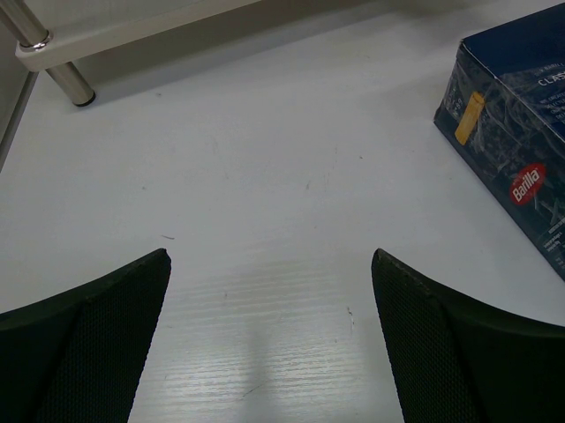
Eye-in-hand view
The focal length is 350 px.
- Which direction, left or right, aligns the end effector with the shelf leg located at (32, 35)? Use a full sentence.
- Horizontally, the shelf leg located at (32, 35) is offset from the gripper to the left.
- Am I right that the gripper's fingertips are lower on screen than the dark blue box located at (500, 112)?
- Yes.
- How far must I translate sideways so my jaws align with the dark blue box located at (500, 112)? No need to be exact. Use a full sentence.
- The lateral move that lines the hand up with the dark blue box is 0.14 m right.
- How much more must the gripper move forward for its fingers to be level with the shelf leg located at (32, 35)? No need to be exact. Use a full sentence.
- Ignoring sideways offset, the shelf leg located at (32, 35) is ahead of the fingertips along the tool axis by 0.23 m.
